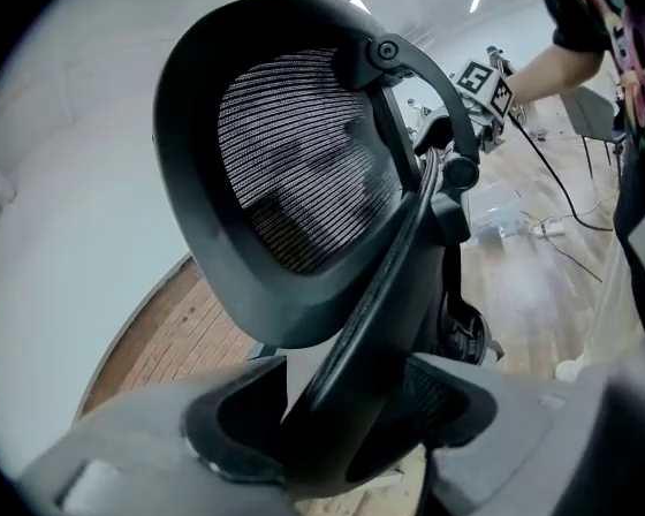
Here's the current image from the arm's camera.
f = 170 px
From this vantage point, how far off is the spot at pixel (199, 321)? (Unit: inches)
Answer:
~35 inches
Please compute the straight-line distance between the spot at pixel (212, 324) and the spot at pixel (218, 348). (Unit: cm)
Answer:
~15 centimetres
